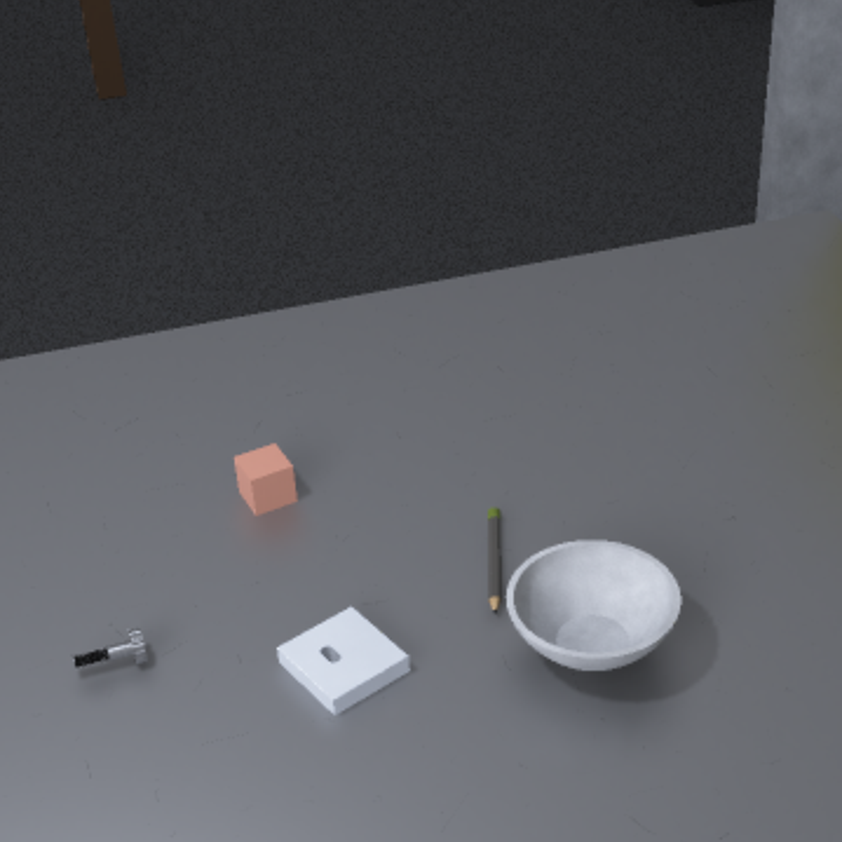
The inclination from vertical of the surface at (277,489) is 0 degrees.
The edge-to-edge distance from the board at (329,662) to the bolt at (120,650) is 8.6 centimeters.
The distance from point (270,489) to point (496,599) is 20.3 centimeters.
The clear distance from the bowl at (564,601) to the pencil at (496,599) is 2.9 centimeters.
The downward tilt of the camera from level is 35 degrees.
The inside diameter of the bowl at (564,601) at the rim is 10.6 centimeters.
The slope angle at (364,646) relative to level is 0 degrees.
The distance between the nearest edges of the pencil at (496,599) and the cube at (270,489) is 14.7 centimeters.
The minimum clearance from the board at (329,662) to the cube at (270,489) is 14.2 centimeters.
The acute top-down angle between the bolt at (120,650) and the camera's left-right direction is 18 degrees.
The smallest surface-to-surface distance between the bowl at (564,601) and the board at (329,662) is 7.2 centimeters.
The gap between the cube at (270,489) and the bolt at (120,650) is 15.0 centimeters.
